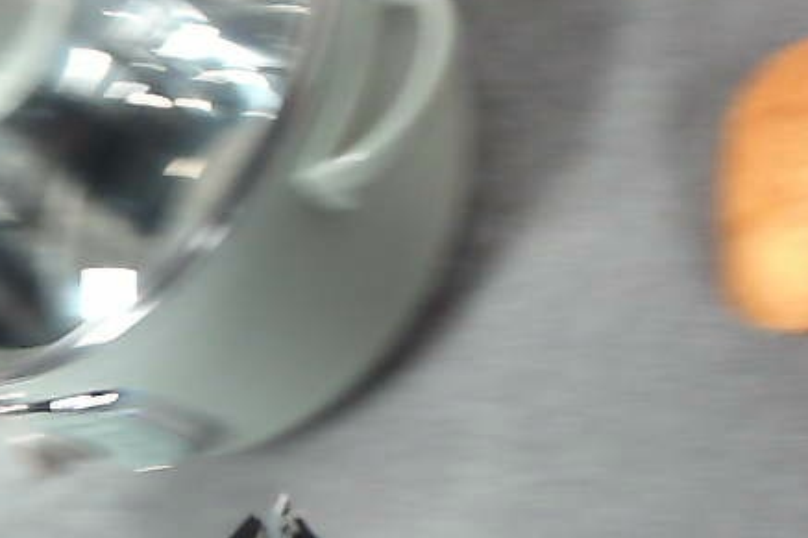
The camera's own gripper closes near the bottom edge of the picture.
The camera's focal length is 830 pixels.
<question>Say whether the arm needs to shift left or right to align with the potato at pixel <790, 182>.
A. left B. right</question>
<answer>B</answer>
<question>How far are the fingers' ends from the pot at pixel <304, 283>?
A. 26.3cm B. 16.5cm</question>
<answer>B</answer>
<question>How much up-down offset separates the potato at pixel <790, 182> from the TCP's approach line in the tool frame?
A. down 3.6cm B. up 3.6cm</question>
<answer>B</answer>
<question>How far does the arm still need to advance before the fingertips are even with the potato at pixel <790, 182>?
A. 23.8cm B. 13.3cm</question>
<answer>B</answer>
